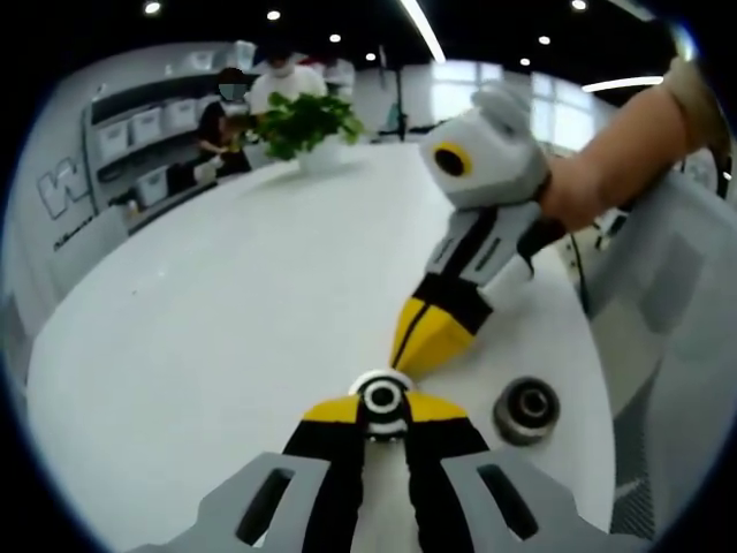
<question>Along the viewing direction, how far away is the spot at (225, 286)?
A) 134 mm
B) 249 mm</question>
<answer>B</answer>
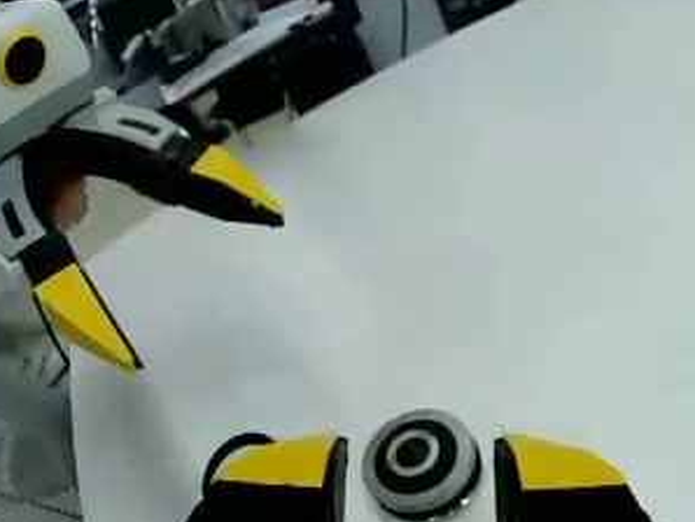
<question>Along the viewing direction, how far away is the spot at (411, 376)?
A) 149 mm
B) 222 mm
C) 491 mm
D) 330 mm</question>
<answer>B</answer>
